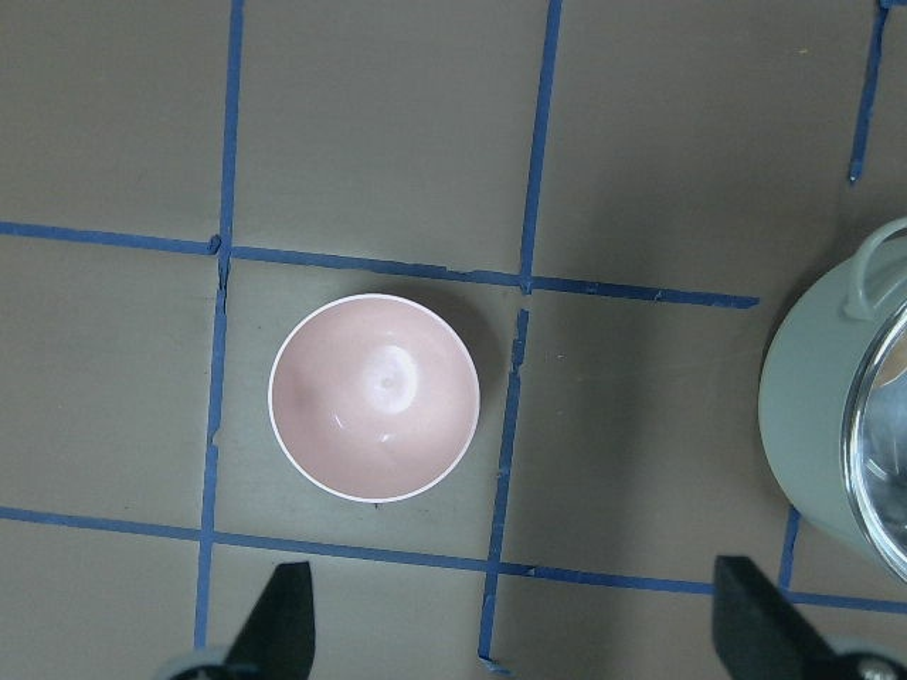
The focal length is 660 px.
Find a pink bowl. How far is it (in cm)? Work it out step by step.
Location: (373, 390)
Edge pixels: (299, 324), (447, 472)
Size in the image = sqrt((447 - 299)^2 + (472 - 324)^2) = 209 px
Actual size: about 14.9 cm
Depth = focal length * actual size / size in the image = 660 * 14.9 / 209 = 47.1 cm
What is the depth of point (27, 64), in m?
0.505
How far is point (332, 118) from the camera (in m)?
0.505
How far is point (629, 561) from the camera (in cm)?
53.9
